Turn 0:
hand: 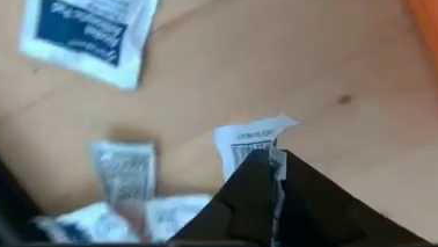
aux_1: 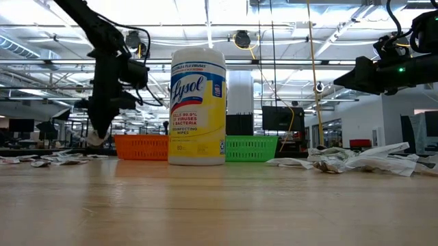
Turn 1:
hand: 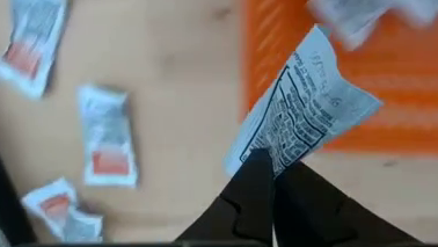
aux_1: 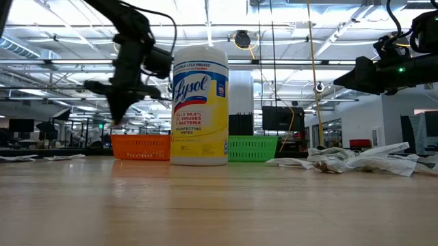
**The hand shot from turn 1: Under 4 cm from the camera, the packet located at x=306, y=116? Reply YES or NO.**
NO

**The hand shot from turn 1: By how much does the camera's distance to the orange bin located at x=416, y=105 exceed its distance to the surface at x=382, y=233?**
10.9 cm

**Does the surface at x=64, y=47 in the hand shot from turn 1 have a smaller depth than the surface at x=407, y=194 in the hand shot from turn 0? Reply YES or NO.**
NO

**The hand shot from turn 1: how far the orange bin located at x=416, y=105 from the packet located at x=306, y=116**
10.0 cm

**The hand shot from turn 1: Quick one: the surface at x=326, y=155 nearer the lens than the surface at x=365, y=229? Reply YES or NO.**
NO

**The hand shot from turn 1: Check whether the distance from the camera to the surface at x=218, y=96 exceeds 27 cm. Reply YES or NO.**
NO

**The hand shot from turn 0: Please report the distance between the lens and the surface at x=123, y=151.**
16.0 cm

